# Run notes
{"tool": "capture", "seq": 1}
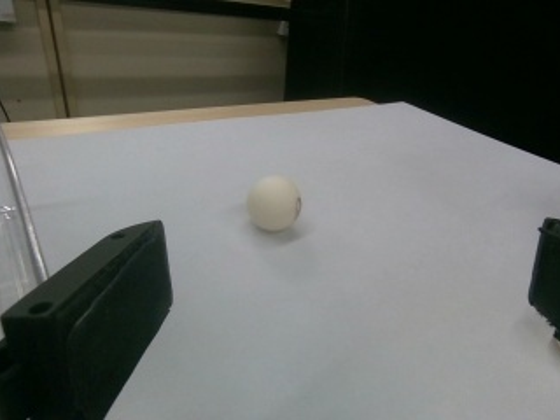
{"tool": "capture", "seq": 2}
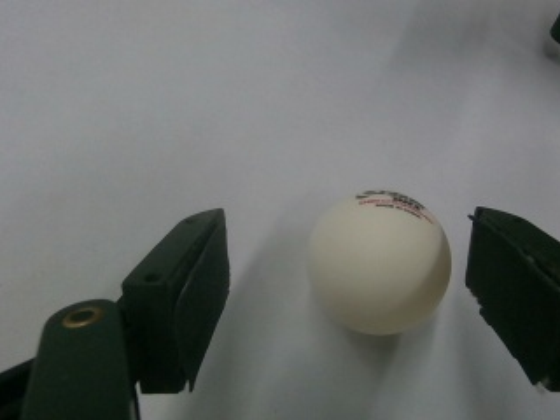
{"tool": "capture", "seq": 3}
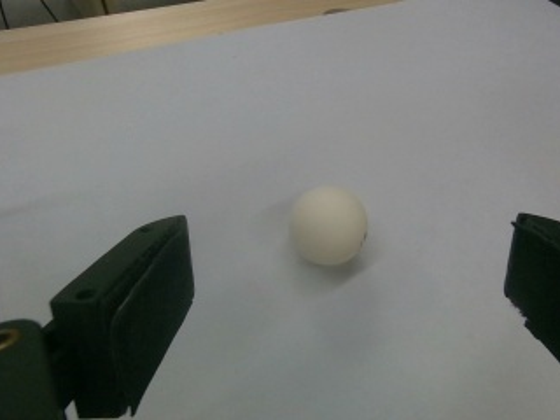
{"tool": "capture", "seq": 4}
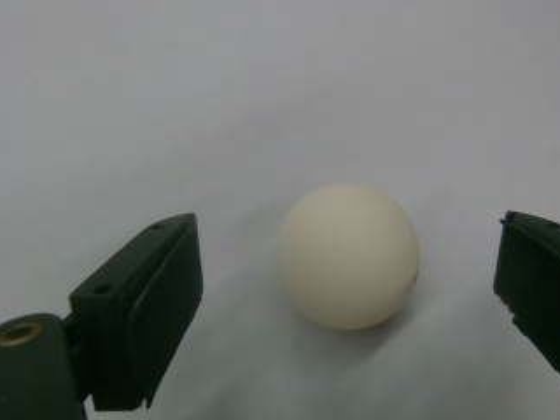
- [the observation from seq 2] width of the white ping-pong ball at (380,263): 3.8 cm
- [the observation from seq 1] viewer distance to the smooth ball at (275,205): 26.0 cm
